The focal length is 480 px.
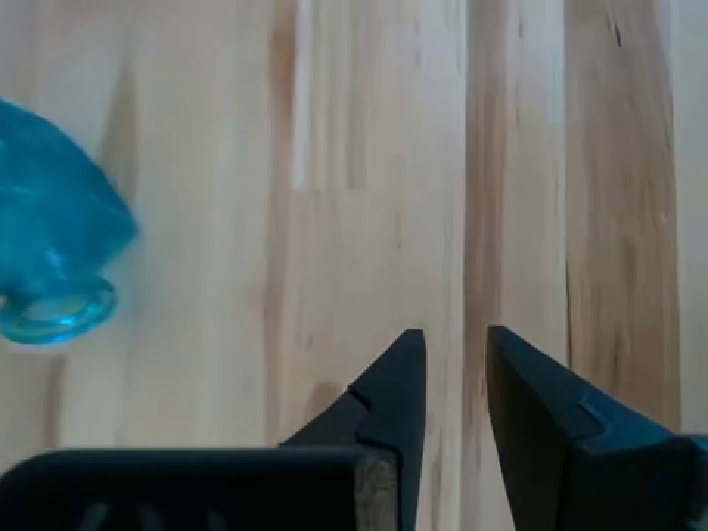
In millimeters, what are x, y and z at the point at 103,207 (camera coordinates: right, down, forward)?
(-129, -30, 264)

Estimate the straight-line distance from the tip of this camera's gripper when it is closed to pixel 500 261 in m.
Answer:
0.109

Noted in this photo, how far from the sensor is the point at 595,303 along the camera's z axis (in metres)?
0.191

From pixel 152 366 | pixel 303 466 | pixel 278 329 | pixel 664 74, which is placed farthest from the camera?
pixel 152 366

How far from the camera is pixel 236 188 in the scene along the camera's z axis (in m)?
0.257

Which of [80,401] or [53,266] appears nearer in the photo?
[53,266]

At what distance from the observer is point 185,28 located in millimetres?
279

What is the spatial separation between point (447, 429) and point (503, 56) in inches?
6.76

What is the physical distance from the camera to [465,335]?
209 millimetres

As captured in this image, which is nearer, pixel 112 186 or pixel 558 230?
pixel 558 230

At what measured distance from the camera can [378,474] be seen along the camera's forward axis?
45 millimetres

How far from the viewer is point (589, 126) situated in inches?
7.79

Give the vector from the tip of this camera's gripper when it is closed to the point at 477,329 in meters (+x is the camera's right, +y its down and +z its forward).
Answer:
(0.031, 0.010, 0.100)

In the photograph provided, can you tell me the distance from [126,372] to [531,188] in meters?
0.229

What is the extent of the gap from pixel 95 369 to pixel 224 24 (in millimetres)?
202

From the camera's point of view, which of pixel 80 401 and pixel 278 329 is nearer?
pixel 278 329

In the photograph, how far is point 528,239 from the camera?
20.3 centimetres

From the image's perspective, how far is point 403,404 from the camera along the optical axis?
0.225 feet

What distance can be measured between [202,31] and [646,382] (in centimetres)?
28.4

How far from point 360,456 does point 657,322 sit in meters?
0.189

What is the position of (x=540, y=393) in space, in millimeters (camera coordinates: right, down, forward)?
(28, 19, 70)

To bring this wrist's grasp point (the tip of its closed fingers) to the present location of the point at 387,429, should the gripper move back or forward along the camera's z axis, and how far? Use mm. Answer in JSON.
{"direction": "back", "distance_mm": 45}

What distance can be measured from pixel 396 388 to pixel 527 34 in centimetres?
20.0

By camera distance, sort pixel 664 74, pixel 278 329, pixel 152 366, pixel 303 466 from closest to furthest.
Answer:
pixel 303 466, pixel 664 74, pixel 278 329, pixel 152 366

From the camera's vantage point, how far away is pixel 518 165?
0.207 metres

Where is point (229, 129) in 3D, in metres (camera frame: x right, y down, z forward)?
(-0.065, -0.072, 0.262)

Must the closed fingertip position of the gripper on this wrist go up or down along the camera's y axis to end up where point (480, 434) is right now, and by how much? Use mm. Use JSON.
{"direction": "down", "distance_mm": 55}
